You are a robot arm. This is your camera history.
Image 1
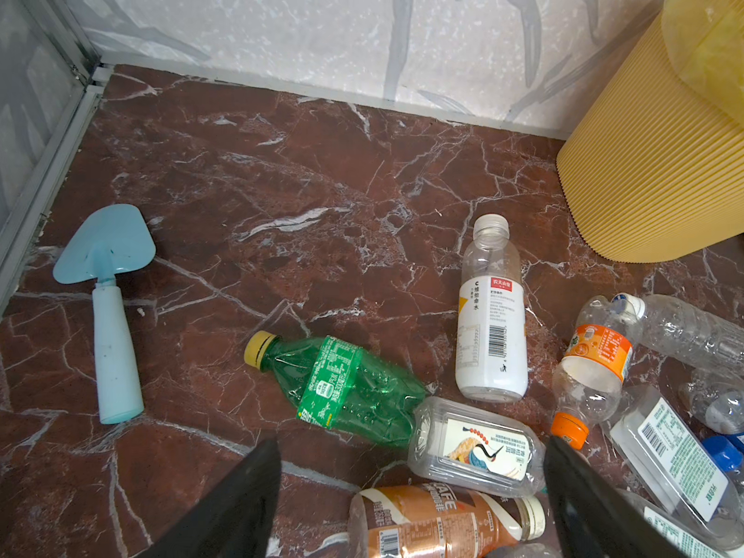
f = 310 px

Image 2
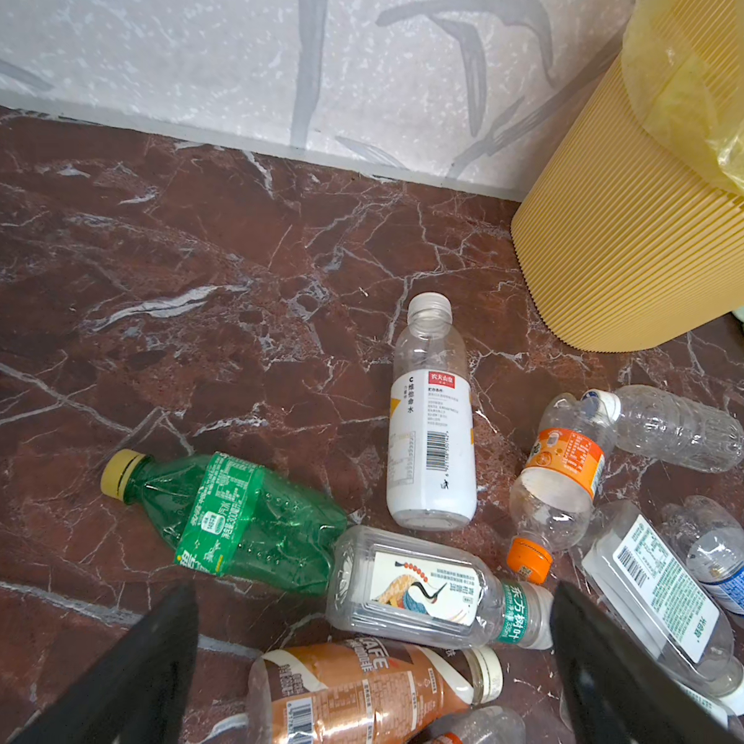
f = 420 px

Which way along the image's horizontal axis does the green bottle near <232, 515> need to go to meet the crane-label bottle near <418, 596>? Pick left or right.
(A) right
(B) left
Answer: A
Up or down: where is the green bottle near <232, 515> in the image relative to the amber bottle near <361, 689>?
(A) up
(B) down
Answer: A
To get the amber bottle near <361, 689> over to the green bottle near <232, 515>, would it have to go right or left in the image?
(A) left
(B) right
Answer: A
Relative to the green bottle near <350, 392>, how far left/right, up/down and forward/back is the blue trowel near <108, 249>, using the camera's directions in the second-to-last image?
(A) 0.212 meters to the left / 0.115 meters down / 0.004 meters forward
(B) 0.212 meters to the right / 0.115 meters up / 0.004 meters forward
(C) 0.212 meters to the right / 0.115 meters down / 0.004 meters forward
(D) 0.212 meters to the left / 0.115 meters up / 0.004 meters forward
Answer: D
